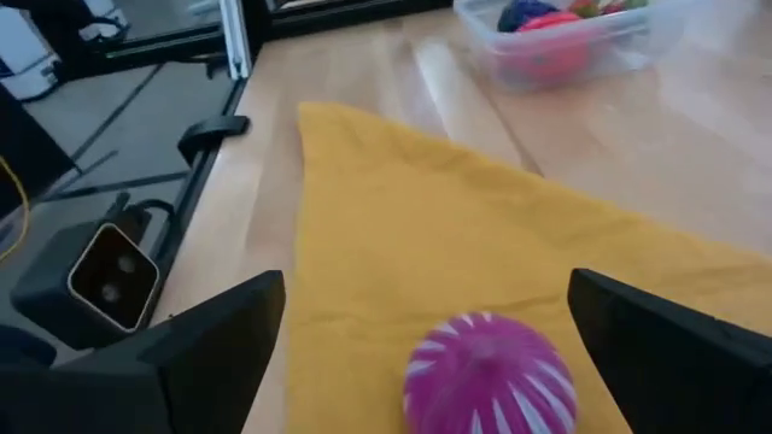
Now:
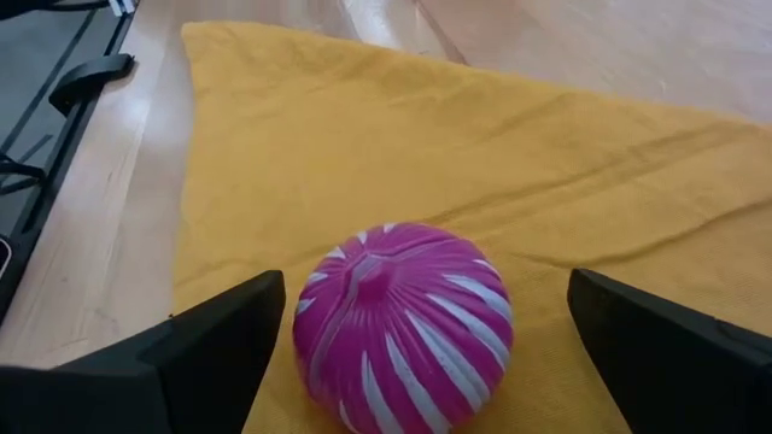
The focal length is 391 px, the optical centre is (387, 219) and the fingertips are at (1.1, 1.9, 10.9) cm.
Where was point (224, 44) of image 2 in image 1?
[334, 124]
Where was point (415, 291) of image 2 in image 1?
[516, 371]
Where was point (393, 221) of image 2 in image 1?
[480, 302]
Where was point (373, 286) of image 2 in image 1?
[487, 363]
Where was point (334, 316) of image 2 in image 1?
[453, 380]
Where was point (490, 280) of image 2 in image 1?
[563, 369]
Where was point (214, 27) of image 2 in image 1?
[326, 108]
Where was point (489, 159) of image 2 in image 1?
[561, 262]
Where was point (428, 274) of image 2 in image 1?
[525, 359]
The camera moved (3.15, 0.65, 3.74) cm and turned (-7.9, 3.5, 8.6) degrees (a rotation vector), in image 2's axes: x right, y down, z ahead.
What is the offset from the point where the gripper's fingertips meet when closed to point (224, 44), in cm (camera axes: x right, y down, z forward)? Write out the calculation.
In image 1: (334, 124)
Lens distortion: small
With the camera's turn undone = (334, 124) rotated by (7.9, -3.5, -8.6) degrees = (288, 75)
Shift in x = 288 - 224 = 64 px
Pixels from centre = 288 - 387 = -99 px
Depth = (focal length * move right - pixels from centre * move ahead) / shift = (391 * 3.15 - (-99) * 3.74) / 64 = (1231.65 - (-370.26)) / 64 = 1601.91 / 64 = 25.0 cm
Right of the camera = (x - centre x) * depth / focal length = (224 - 387) * 25.0 / 391 = -10.4 cm
Down from the camera = (y - centre y) * depth / focal length = (44 - 219) * 25.0 / 391 = -11.2 cm
Offset = (right, down, depth) - fingertips = (-10.4, -11.2, 25.0) - (1.1, 1.9, 10.9) = (-11.5, -13.1, 14.1) cm
Between the fingers? no
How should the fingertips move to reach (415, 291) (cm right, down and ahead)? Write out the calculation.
In image 1: (516, 371)
Lens distortion: small
With the camera's turn undone = (516, 371) rotated by (7.9, -3.5, -8.6) degrees = (502, 292)
Shift in x = 502 - 415 = 87 px
Pixels from centre = 502 - 387 = 115 px
Depth = (focal length * move right - pixels from centre * move ahead) / shift = (391 * 3.15 - 115 * 3.74) / 87 = (1231.65 - 430.1) / 87 = 801.55 / 87 = 9.2 cm
Right of the camera = (x - centre x) * depth / focal length = (415 - 387) * 9.2 / 391 = 0.7 cm
Down from the camera = (y - centre y) * depth / focal length = (291 - 219) * 9.2 / 391 = 1.7 cm
Offset = (right, down, depth) - fingertips = (0.7, 1.7, 9.2) - (1.1, 1.9, 10.9) = (-0.4, -0.2, -1.7) cm
Between the fingers? yes
